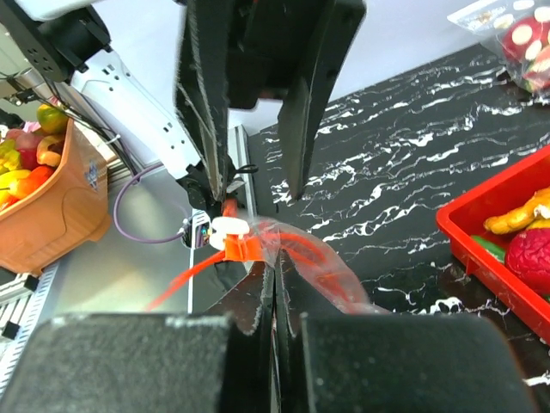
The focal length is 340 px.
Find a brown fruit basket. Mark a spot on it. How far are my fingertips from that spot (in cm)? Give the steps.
Where the fingertips would meet: at (274, 254), depth ≈ 14.9 cm
Brown fruit basket: at (51, 216), depth ≈ 65.5 cm
Ahead = object depth - fingertip depth = 65.5 - 14.9 = 50.6 cm
Right of the fingertips ≈ -44.3 cm
Down from the fingertips ≈ -0.7 cm
Distance = sqrt(ahead^2 + right^2 + down^2) = sqrt(50.6^2 + (-44.3)^2 + (-0.7)^2) = 67.3 cm
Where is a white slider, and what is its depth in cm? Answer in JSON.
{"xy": [230, 227], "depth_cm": 13.3}
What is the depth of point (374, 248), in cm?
49.3
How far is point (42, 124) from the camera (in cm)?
79.6
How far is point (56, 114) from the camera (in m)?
0.79
